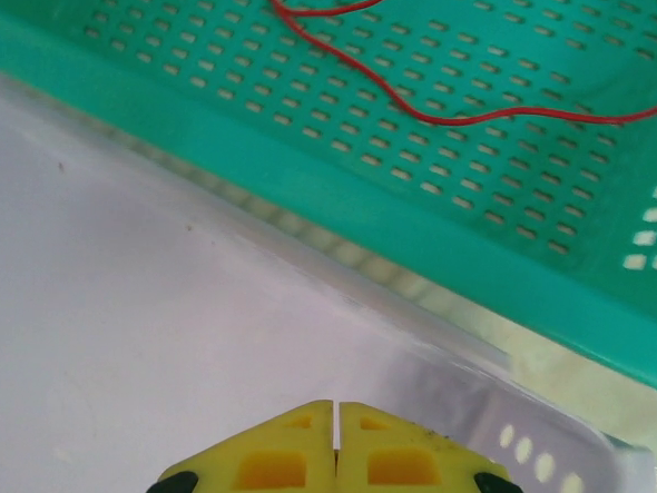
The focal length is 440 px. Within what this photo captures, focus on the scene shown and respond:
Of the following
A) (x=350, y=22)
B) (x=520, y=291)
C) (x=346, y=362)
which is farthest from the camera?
(x=350, y=22)

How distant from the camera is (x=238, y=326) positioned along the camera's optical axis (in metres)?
0.19

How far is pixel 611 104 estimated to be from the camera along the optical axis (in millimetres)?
196

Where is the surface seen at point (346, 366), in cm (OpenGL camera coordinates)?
(0.8, -5.2, -18.8)

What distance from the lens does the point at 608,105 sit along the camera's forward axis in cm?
19.6

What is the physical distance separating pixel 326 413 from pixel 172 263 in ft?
0.45

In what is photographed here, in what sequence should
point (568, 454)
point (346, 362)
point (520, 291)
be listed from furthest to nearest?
1. point (346, 362)
2. point (568, 454)
3. point (520, 291)

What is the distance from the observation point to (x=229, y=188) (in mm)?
207

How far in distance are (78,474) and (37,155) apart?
14.9cm

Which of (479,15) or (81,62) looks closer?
(81,62)

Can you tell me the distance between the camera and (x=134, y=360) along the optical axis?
19.5 cm

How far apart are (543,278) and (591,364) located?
0.416 ft

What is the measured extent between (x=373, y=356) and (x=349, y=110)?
0.11m

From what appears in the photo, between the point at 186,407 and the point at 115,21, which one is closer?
the point at 186,407

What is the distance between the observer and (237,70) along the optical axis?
210 mm

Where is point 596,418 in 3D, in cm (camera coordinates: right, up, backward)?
(11.4, -7.4, -18.1)

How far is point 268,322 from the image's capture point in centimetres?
19.3

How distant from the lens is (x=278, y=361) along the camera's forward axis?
0.624ft

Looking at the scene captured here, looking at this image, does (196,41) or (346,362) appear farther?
(196,41)

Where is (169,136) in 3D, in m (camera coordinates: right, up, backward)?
(-0.035, 0.025, -0.099)

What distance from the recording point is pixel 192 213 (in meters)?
0.20

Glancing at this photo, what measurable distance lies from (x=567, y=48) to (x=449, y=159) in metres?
0.08

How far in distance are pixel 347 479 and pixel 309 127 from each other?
0.17 metres
